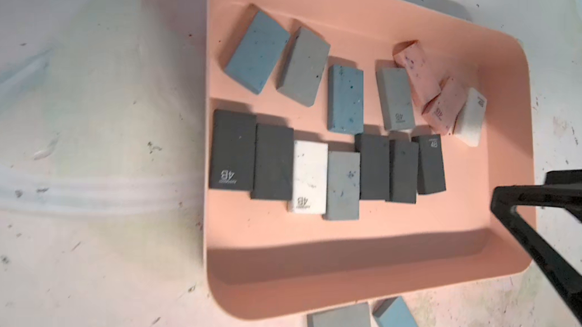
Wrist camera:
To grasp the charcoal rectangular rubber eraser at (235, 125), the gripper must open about 2.4 cm.
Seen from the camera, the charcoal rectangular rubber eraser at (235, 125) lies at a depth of 22.4 cm.
